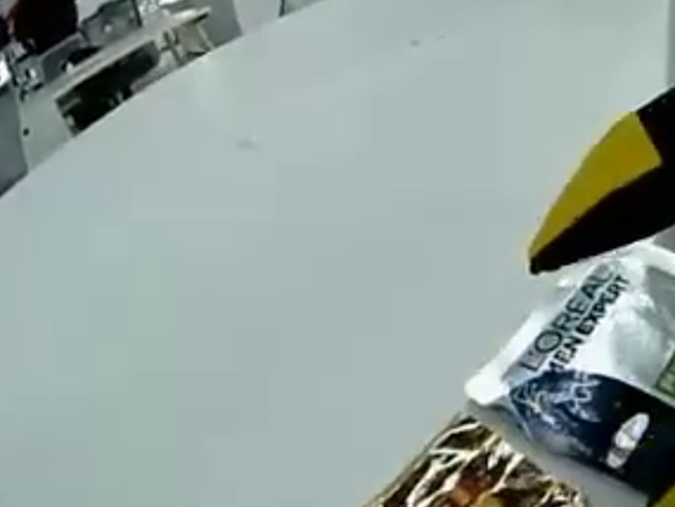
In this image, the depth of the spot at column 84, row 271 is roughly 40.4 cm.
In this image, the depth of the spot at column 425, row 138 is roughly 36.4 cm.
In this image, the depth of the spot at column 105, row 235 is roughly 43.8 cm.
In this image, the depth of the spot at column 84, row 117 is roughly 300.9 cm.
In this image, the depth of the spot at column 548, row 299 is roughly 20.9 cm.
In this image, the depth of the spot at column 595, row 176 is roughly 11.1 cm.
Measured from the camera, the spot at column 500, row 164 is 30.7 cm away.
